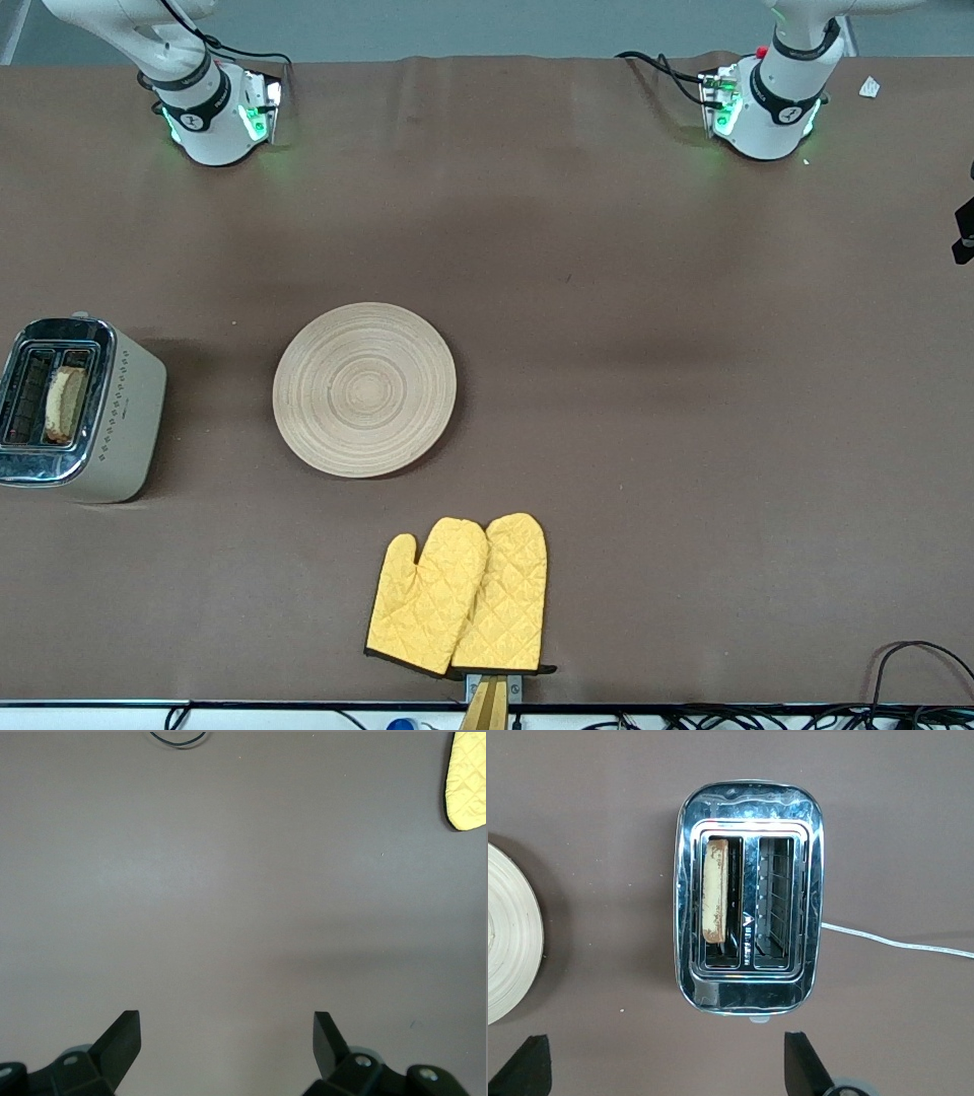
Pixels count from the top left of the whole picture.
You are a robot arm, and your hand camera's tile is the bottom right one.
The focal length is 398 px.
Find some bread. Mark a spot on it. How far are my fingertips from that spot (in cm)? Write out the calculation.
Where the fingertips would meet: pixel (668, 1040), depth ≈ 16.4 cm
Bread: pixel (716, 892), depth ≈ 37.6 cm
Forward = object depth - fingertip depth = 37.6 - 16.4 = 21.2 cm
Right of the fingertips ≈ 3.2 cm
Down from the fingertips ≈ -6.4 cm
Straight-line distance = √(forward² + right² + down²) = √(21.2² + 3.2² + (-6.4)²) = 22.4 cm
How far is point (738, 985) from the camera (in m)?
0.42
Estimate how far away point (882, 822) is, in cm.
57.8
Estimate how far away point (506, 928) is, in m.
0.58
